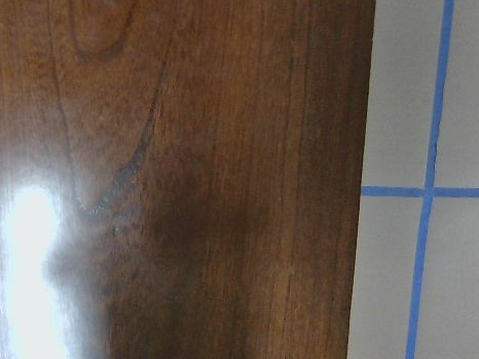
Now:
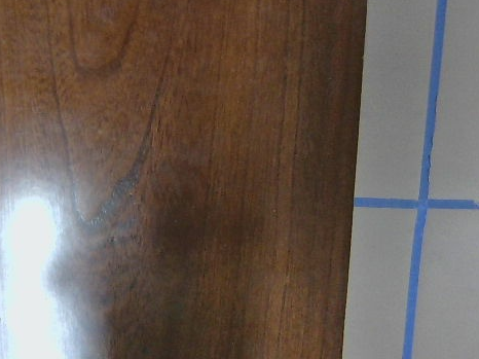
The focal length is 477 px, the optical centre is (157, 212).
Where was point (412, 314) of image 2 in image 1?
[417, 304]
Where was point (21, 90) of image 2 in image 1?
[19, 74]
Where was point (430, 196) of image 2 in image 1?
[436, 185]
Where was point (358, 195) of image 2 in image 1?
[365, 184]
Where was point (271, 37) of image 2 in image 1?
[278, 19]
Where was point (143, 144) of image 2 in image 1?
[145, 131]
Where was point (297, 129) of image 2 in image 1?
[304, 114]
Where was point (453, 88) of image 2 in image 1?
[461, 75]
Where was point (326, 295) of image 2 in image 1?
[332, 285]
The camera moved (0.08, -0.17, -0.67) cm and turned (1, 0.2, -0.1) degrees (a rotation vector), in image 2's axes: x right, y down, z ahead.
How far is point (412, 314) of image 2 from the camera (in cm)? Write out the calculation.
Same point in image 1: (417, 304)
Lens distortion: small
Without the rotation = (417, 304) rotated by (-1, -0.2, 0.1) degrees = (416, 313)
Parallax in x = 416 - 412 = 4 px, too small to triangulate
Depth ≈ 51.6 cm
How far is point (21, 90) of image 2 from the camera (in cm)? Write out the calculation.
Same point in image 1: (19, 74)
Lens distortion: small
Without the rotation = (19, 74) rotated by (-1, -0.2, 0.1) degrees = (18, 83)
Parallax in y = 83 - 90 = -7 px, too small to triangulate
Depth ≈ 27.4 cm
